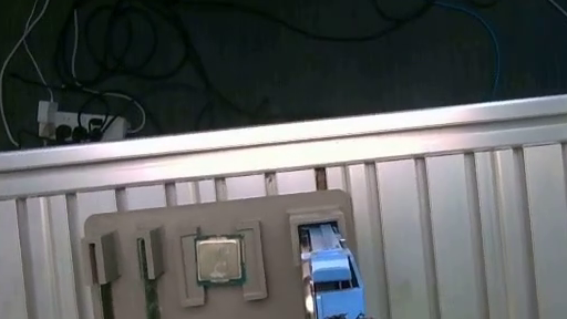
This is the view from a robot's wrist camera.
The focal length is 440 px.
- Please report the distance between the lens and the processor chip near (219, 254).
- Roughly 32.6 centimetres.
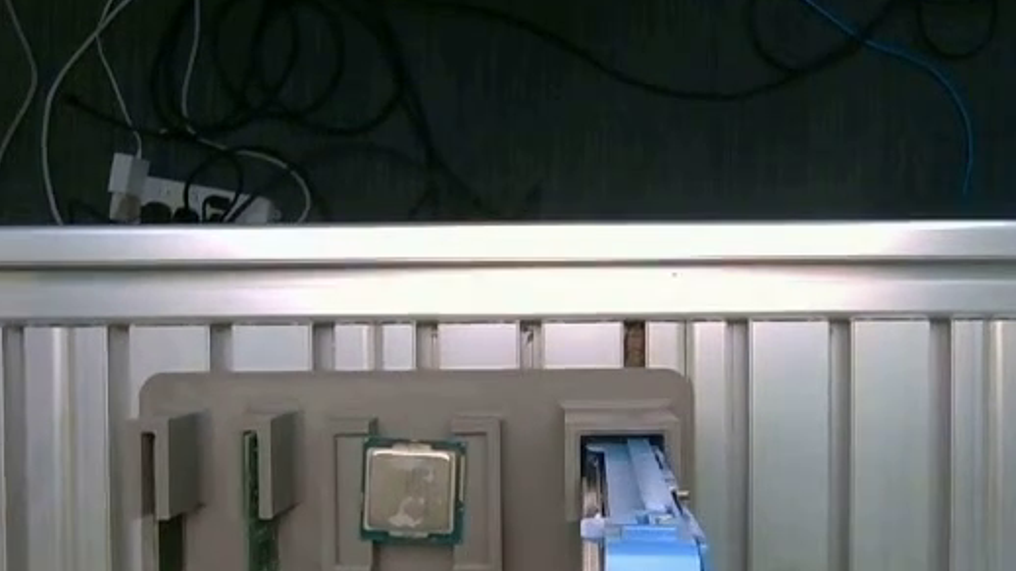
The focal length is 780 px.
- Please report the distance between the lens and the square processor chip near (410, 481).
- Roughly 27.8 centimetres.
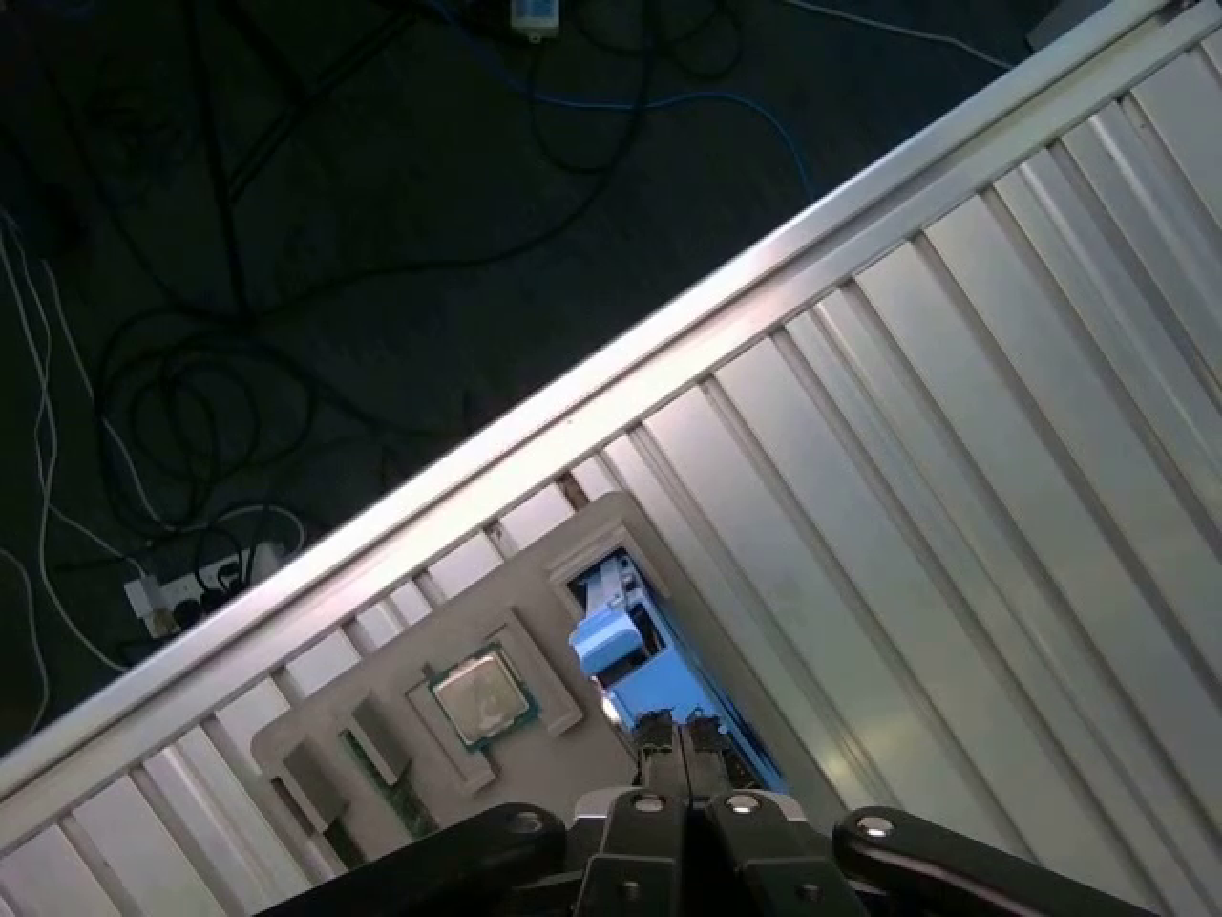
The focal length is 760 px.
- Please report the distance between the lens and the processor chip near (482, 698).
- Roughly 32.8 centimetres.
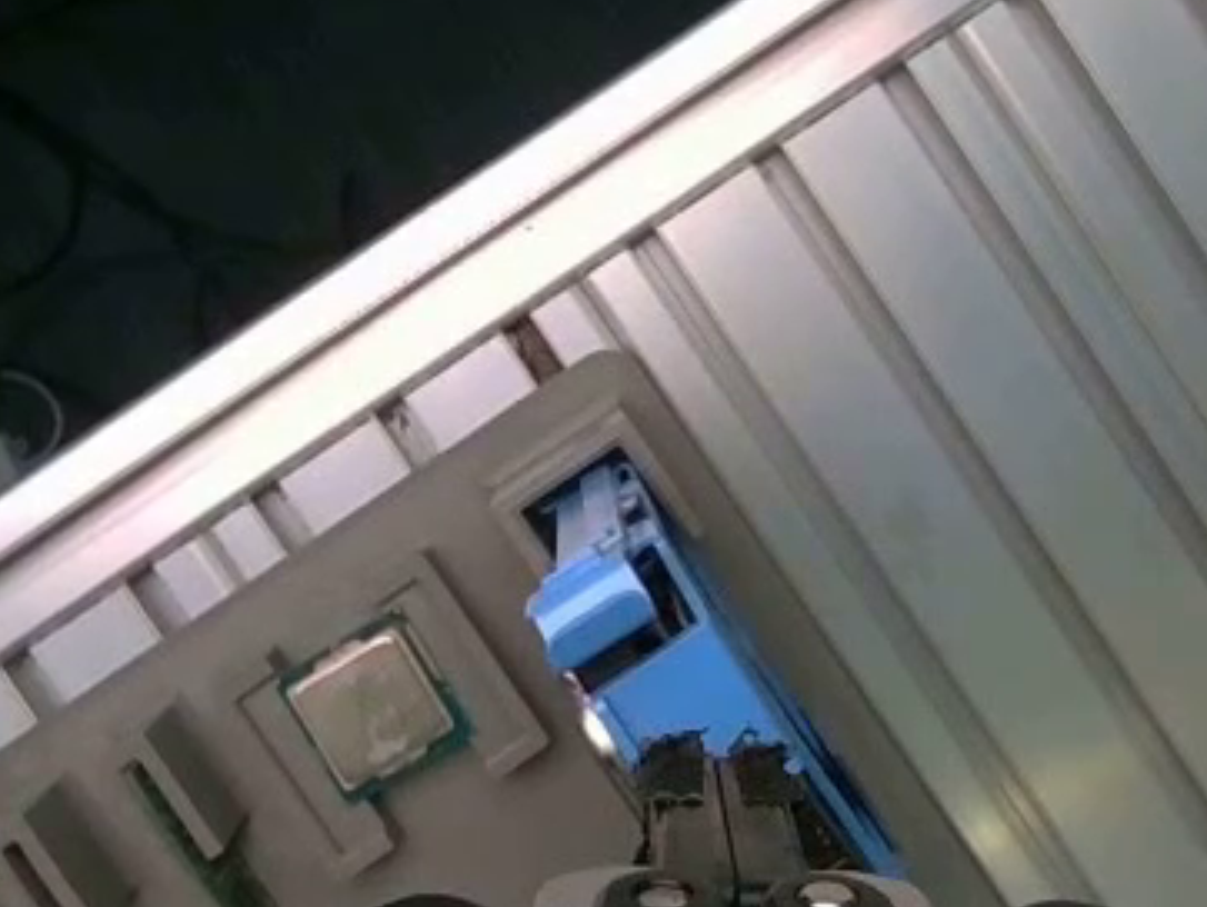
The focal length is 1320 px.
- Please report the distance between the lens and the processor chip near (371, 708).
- Roughly 32.8 centimetres.
